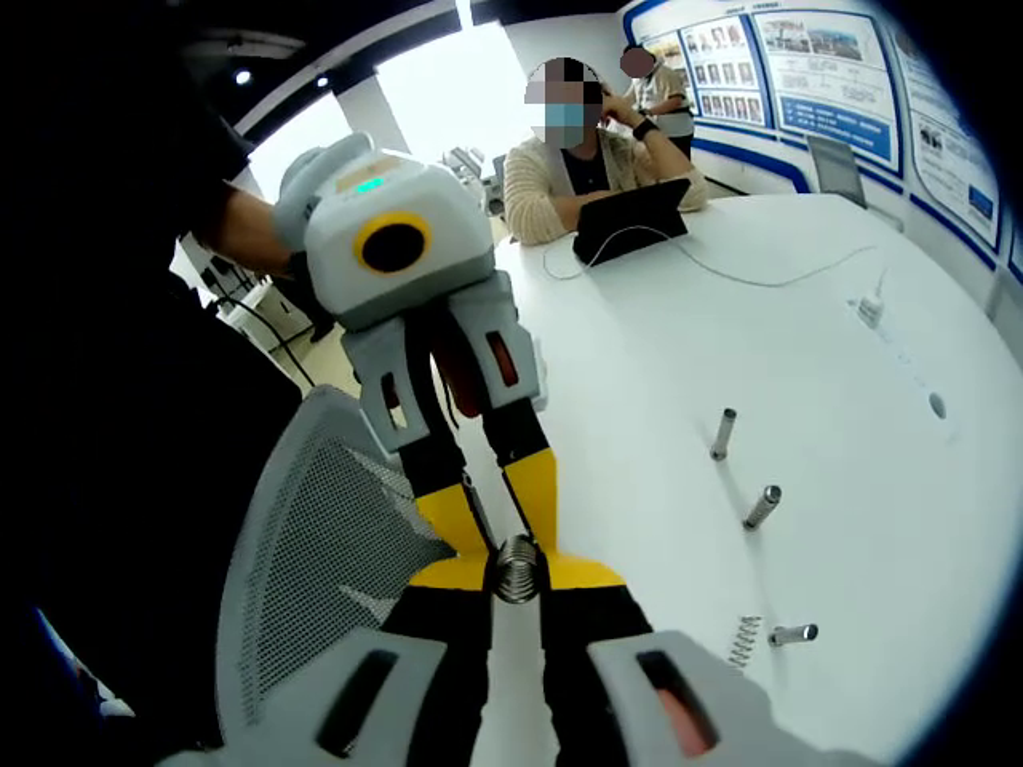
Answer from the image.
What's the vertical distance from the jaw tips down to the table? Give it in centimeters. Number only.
13.7
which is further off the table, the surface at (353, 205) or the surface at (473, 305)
surface at (353, 205)
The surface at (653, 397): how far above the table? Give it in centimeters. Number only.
0.0
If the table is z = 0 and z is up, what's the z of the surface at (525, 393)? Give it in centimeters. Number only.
17.2
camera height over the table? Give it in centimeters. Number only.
26.6
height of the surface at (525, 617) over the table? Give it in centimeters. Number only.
0.0
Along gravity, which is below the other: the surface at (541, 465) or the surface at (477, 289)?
surface at (541, 465)
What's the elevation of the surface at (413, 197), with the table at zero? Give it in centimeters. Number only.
25.4
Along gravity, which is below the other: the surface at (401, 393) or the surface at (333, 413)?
surface at (333, 413)
